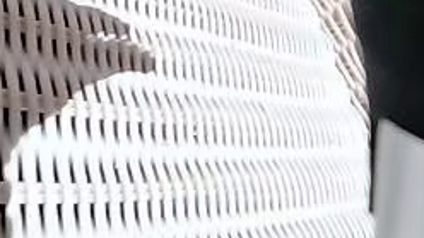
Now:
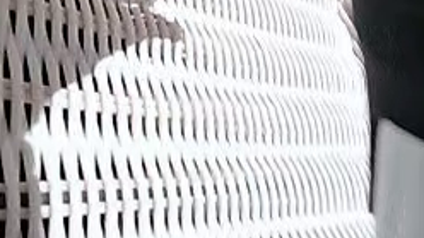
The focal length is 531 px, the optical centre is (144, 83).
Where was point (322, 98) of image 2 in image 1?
[304, 98]
